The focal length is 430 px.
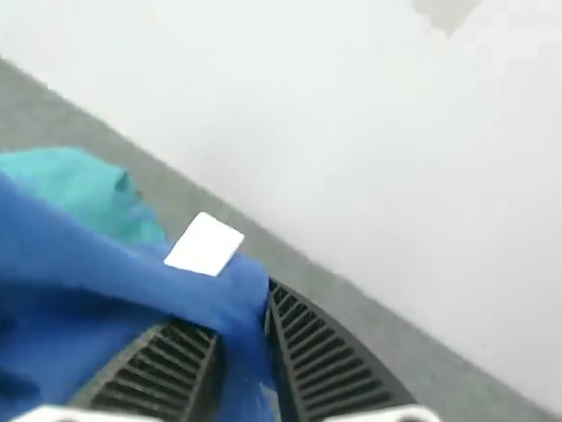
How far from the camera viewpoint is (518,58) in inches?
16.31

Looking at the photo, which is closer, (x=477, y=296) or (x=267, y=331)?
(x=267, y=331)

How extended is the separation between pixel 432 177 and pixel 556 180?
126 mm

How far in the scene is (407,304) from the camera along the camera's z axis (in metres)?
0.61

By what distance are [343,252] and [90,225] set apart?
1.067 feet

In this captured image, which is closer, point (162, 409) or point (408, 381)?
point (162, 409)

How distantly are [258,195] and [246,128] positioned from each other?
0.10m

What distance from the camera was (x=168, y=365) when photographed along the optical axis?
9.4 centimetres

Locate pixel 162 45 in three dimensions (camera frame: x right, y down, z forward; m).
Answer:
(-0.146, -0.203, 0.536)

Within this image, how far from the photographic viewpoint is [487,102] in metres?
0.44

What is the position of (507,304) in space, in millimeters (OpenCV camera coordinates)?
(294, 121, 557)

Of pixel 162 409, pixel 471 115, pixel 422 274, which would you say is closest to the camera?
pixel 162 409

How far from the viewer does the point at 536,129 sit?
441mm

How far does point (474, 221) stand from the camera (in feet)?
1.68

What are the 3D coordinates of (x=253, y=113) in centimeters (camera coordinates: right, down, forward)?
(-3.5, -12.2, 54.0)

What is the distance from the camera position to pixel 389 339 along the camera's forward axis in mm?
578

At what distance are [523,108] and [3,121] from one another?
1.977ft

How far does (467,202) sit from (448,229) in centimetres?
4.4

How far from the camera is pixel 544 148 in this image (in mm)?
447

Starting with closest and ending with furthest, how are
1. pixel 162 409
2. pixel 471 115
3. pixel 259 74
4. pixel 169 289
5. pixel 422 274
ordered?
1. pixel 162 409
2. pixel 169 289
3. pixel 471 115
4. pixel 259 74
5. pixel 422 274

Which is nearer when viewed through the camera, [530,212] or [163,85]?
[530,212]

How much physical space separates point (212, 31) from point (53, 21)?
0.23m

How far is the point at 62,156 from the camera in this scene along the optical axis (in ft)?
1.54
